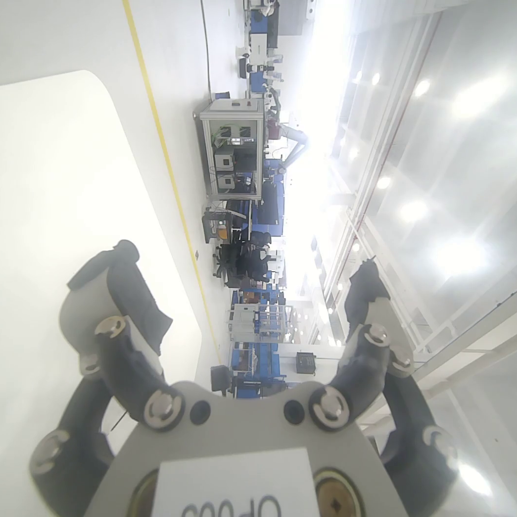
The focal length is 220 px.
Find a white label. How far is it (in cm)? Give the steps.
Position in the image: (270, 483)
Edge pixels: (157, 482), (313, 482)
Size in the image = 313 − 157 = 156 px
Physical size ≈ 3.7 cm
Distance from the camera = focal length × physical size ÷ size in the image = 220 × 3.7 ÷ 156 = 5.2 cm
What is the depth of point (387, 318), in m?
0.095
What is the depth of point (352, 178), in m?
6.295
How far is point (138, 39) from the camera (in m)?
1.476
